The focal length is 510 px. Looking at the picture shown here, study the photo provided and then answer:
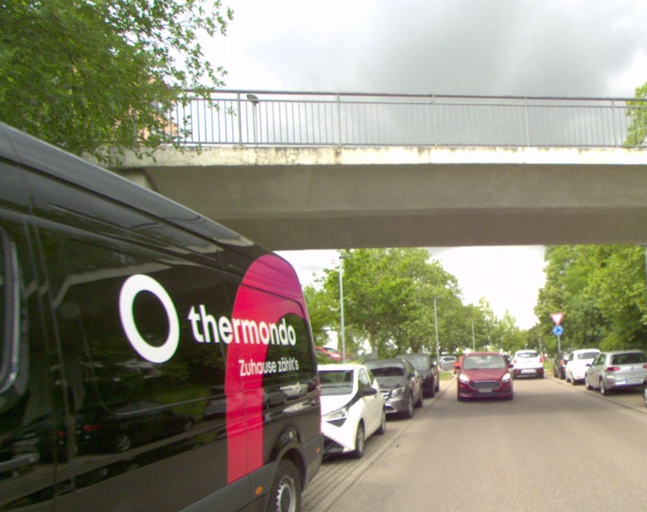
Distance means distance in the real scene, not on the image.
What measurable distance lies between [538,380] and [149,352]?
24.9 m

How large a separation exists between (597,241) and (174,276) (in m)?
13.6

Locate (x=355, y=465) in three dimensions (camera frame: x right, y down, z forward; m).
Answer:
(0.45, 3.04, 7.42)

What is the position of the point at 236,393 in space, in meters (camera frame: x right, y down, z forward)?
(-0.57, 0.95, 3.80)

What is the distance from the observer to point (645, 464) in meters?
5.96

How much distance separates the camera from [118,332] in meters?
2.90

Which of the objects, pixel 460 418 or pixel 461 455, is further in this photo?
pixel 460 418

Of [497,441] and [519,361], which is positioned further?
[519,361]

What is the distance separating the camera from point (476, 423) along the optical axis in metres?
11.4

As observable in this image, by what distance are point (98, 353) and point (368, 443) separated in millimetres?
6467

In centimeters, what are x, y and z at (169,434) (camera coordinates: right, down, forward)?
(-79, 97, 301)

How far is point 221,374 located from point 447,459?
5.33m

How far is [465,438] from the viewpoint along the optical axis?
9520 millimetres

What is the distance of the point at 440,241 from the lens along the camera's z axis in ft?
47.5

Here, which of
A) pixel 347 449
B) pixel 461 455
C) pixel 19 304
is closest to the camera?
pixel 19 304

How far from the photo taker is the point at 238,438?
3.70 m

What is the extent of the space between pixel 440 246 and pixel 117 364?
1278cm

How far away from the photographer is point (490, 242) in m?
14.4

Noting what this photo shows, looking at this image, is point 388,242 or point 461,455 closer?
point 461,455

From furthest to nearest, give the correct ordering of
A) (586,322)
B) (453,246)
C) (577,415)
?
(586,322) → (453,246) → (577,415)

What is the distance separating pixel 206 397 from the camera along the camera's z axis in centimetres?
338

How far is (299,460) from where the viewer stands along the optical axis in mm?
4721

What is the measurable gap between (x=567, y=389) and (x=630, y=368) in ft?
16.7
